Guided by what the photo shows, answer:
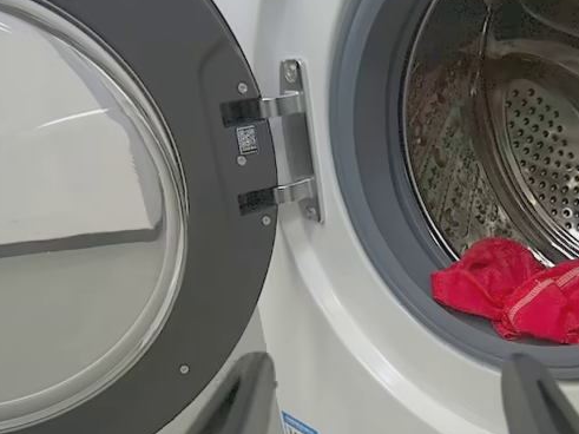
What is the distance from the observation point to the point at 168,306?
0.49 metres

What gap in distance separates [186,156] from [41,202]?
0.352 ft

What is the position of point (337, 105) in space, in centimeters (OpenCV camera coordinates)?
(4.0, -8.9, 49.0)

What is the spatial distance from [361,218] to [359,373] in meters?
0.15

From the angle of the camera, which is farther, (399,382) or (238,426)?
(399,382)

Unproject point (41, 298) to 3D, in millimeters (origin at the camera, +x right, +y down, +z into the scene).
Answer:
(-179, 61, 443)

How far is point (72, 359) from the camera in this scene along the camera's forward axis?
0.46 meters

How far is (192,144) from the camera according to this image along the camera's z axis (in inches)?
18.64

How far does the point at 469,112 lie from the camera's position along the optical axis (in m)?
0.77

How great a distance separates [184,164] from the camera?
1.548 ft

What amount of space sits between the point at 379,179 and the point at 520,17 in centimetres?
35.5

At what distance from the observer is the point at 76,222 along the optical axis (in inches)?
17.45

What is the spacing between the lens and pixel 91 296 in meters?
0.46

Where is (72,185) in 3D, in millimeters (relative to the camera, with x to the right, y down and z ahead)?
(-150, -19, 436)

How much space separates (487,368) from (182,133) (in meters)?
0.30

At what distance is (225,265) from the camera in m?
0.51

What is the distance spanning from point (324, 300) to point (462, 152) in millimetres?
320

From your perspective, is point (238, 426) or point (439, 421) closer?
point (238, 426)

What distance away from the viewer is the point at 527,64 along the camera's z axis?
0.74m

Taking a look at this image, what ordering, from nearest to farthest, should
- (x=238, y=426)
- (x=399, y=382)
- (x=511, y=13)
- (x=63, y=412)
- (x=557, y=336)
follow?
1. (x=238, y=426)
2. (x=557, y=336)
3. (x=63, y=412)
4. (x=399, y=382)
5. (x=511, y=13)

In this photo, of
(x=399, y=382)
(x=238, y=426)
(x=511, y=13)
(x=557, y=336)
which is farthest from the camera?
(x=511, y=13)

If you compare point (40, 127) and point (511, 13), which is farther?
point (511, 13)

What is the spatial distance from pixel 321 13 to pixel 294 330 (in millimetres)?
302
